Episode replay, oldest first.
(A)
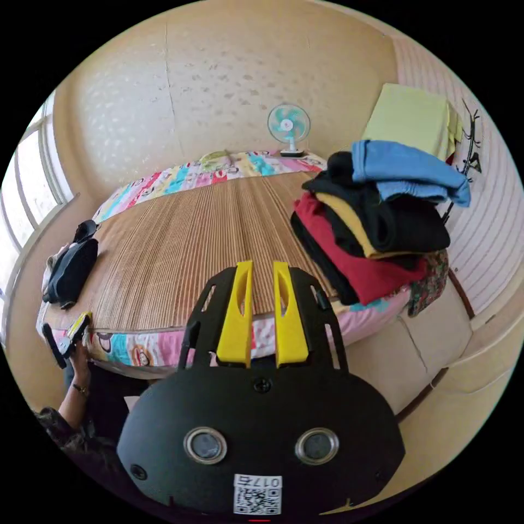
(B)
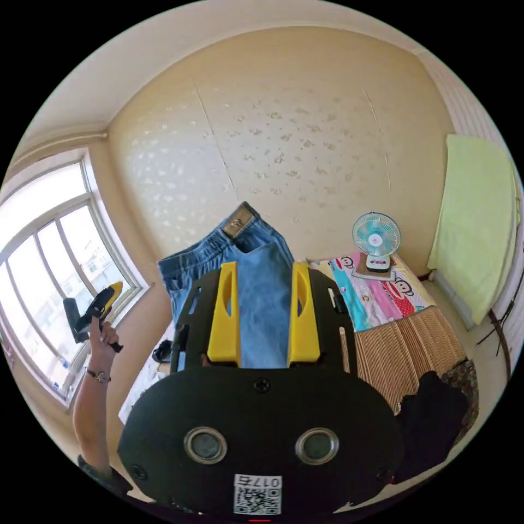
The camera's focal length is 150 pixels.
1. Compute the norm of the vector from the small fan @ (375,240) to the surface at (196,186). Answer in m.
1.632 m.
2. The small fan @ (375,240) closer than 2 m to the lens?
Yes.
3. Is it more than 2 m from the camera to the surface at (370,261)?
No.
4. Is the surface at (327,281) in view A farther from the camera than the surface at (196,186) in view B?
No.
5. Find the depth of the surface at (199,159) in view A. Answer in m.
1.243 m.
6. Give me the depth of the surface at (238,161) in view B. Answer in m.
1.103 m.
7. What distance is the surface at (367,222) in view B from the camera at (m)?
0.967 m.
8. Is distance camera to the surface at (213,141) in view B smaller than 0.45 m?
No.
